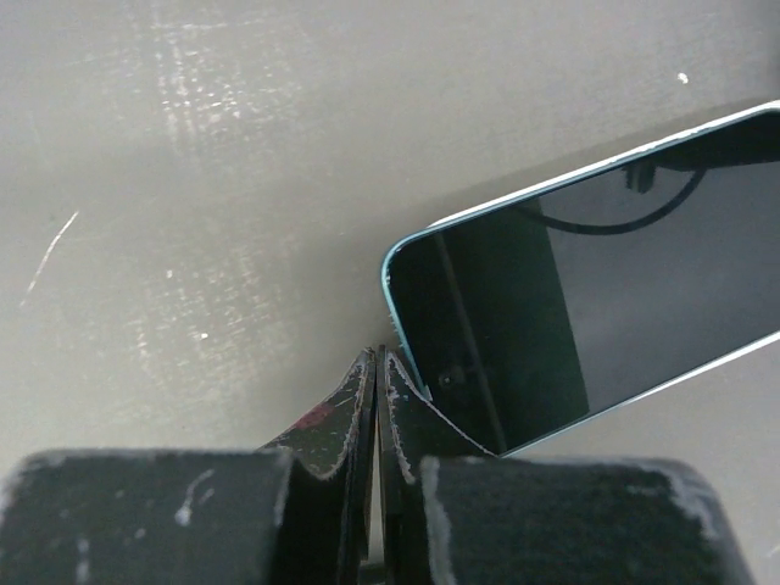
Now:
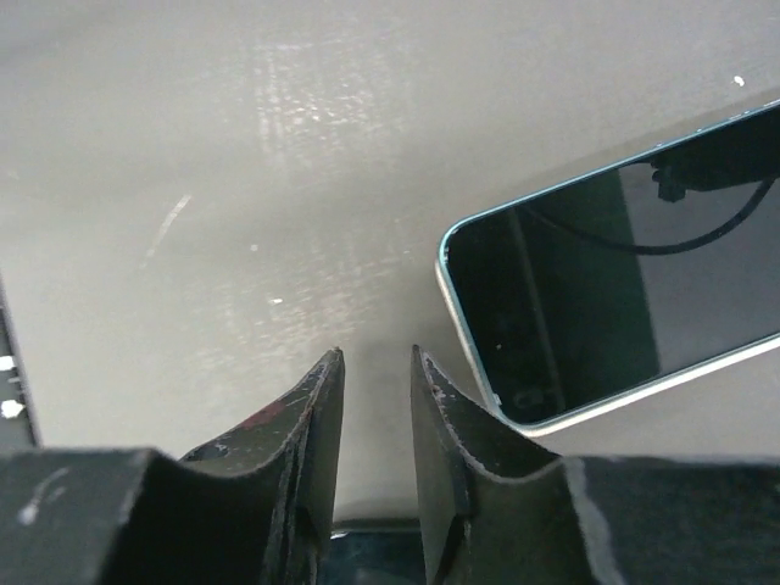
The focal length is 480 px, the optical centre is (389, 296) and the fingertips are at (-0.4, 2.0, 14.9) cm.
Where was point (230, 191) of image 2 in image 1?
[134, 206]
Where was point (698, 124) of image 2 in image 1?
[648, 123]
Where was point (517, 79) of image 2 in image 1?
[465, 71]
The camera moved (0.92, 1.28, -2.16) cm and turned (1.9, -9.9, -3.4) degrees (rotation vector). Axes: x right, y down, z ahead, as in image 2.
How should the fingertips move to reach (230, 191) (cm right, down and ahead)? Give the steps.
Same point in image 1: (134, 206)
Lens distortion: small
Without the rotation = (134, 206) rotated by (-1.9, 9.9, 3.4) degrees = (238, 217)
Disparity in y = 217 − 191 = 26 px
Pixels from centre = 217 − 296 = -79 px
Depth = (focal length × move down − pixels from centre × move ahead) / disparity = (480 × 1.28 − (-79) × (-2.16)) / 26 = (614.4 − 170.64) / 26 = 443.76 / 26 = 17.1 cm
Right of the camera = (x − centre x) × depth / focal length = (230 − 389) × 17.1 / 480 = -5.7 cm
Down from the camera = (y − centre y) × depth / focal length = (191 − 296) × 17.1 / 480 = -3.7 cm
From the fingertips = (right, down, depth) − fingertips = (-5.7, -3.7, 17.1) − (-0.4, 2.0, 14.9) = (-5.3, -5.7, 2.2) cm
Would the fingertips close on that exact spot? no
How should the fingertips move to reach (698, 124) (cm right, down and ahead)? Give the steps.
Same point in image 1: (648, 123)
Lens distortion: small
Without the rotation = (648, 123) rotated by (-1.9, 9.9, 3.4) degrees = (774, 141)
Disparity in x = 774 − 698 = 76 px
Pixels from centre = 774 − 389 = 385 px
Depth = (focal length × move right − pixels from centre × move ahead) / disparity = (480 × 0.92 − 385 × (-2.16)) / 76 = (441.6 − (-831.6)) / 76 = 1273.2 / 76 = 16.8 cm
Right of the camera ≈ 11.0 cm
Down from the camera ≈ -6.1 cm
From the fingertips = (right, down, depth) − fingertips = (11.0, -6.1, 16.8) − (-0.4, 2.0, 14.9) = (11.4, -8.1, 1.9) cm
Would the fingertips close on that exact spot? no
